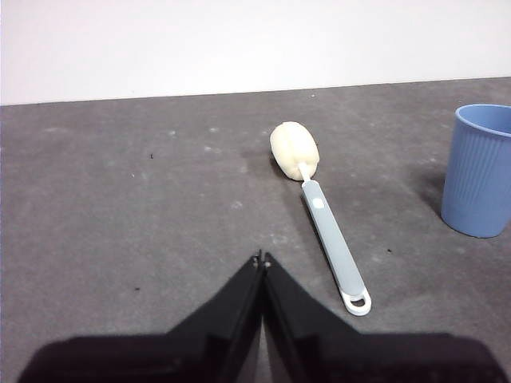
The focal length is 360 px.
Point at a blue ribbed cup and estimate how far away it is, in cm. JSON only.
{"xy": [476, 199], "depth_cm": 32.8}
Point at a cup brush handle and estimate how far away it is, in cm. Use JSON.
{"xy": [350, 283], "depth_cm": 27.5}
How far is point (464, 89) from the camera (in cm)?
78.1
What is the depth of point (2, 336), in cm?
24.7
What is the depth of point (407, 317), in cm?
26.5
